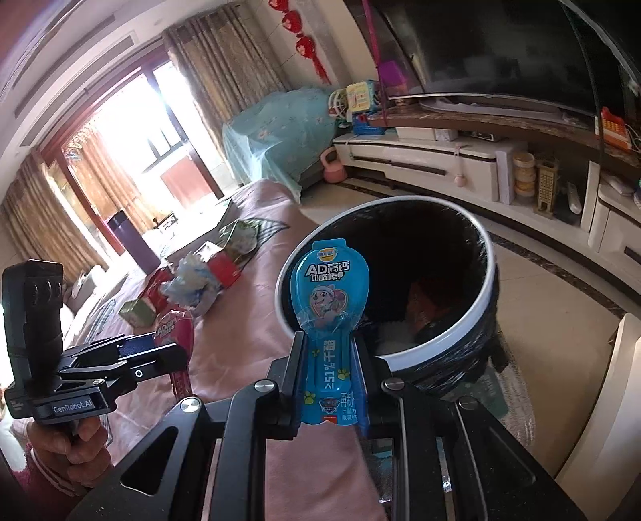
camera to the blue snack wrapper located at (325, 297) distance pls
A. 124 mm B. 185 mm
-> A
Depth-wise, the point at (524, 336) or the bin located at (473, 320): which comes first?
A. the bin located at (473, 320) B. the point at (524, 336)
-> A
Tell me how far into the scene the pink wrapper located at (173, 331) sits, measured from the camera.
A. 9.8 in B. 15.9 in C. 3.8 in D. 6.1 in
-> D
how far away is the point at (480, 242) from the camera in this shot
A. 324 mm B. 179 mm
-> B
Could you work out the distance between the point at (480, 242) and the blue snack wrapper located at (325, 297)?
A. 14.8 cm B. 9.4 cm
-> A
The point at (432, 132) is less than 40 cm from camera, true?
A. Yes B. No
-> B
